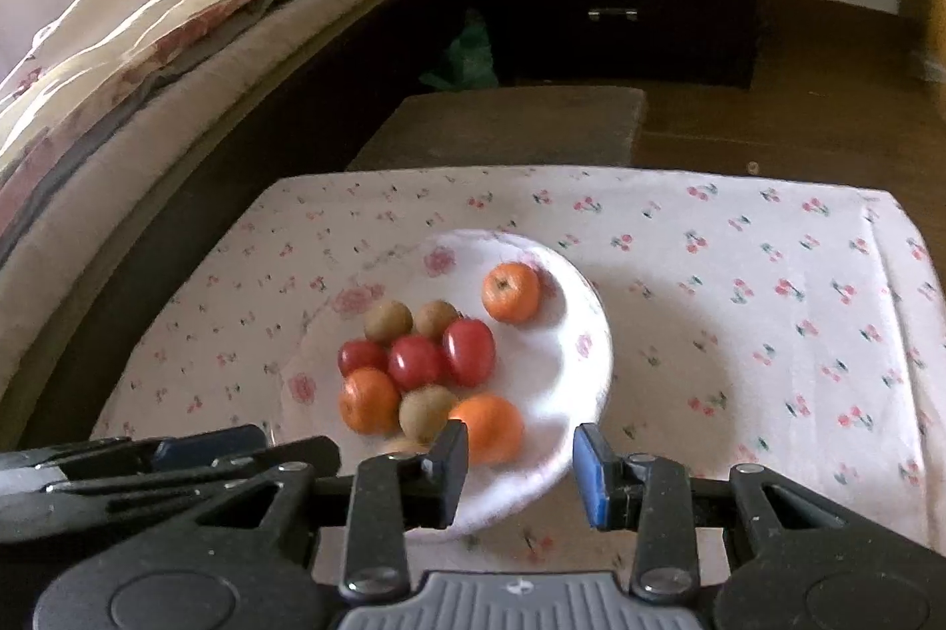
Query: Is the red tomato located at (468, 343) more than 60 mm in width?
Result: nope
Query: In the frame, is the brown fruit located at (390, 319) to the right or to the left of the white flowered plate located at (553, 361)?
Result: left
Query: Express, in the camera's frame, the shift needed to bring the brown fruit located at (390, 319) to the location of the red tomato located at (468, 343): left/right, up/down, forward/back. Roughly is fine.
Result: 48 mm to the right, then 12 mm down, then 25 mm back
